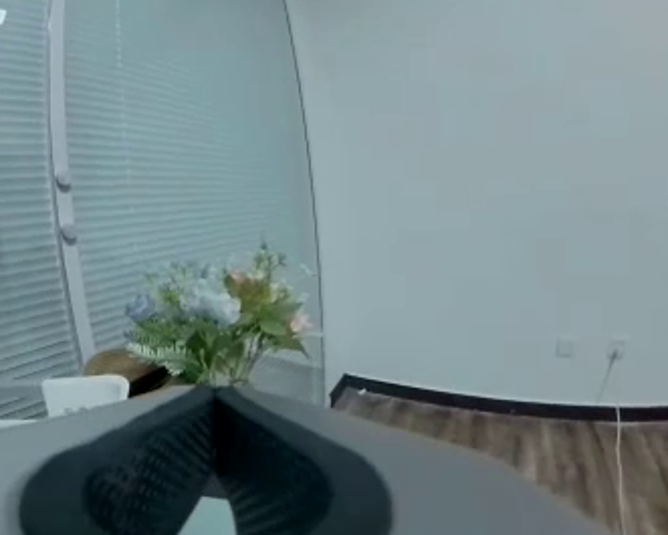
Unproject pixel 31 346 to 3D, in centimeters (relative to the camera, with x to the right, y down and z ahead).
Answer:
(-55.5, 17.5, 38.7)

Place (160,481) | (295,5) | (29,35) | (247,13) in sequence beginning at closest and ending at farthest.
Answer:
1. (160,481)
2. (29,35)
3. (247,13)
4. (295,5)

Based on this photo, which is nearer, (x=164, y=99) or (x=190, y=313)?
(x=190, y=313)

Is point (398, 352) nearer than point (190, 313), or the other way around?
point (190, 313)

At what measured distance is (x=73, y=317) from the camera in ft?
1.487

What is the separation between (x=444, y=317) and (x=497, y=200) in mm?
571

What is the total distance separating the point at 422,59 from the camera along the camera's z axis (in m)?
1.341

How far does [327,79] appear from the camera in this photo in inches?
58.03

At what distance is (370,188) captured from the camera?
151.9 cm

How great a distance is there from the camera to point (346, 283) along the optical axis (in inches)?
64.39

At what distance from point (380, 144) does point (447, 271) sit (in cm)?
66.7

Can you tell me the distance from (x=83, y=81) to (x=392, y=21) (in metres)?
1.489

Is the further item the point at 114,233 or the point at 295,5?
the point at 295,5

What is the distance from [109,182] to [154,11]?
550 millimetres

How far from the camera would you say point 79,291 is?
0.461 meters

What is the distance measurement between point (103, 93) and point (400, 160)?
1.279 m

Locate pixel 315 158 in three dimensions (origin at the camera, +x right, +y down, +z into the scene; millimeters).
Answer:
(-67, -509, 1412)

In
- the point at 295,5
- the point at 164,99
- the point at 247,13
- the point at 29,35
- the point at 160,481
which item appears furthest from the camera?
the point at 295,5

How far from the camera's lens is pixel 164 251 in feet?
2.228

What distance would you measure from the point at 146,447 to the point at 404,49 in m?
1.737

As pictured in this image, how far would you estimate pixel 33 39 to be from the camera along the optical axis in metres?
0.309

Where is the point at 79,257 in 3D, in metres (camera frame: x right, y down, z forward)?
(-0.498, -0.011, 0.467)

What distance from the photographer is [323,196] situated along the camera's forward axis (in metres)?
1.463
